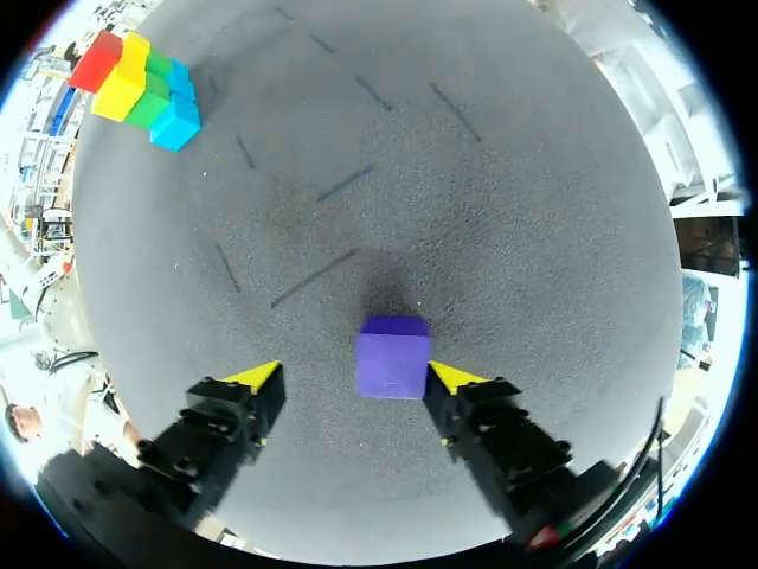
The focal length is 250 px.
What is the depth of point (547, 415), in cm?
11.5
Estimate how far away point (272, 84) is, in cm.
12.3
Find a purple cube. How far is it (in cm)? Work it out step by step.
Position in the image: (393, 349)
Endpoints: (357, 357), (429, 357)
Size in pixels = 429 - 357 = 72 px
Actual size ~ 2.9 cm
Depth = focal length * actual size / size in pixels = 250 * 2.9 / 72 = 10.1 cm
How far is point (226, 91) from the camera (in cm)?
12.9
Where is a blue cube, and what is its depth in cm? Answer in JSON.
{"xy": [178, 123], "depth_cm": 11.4}
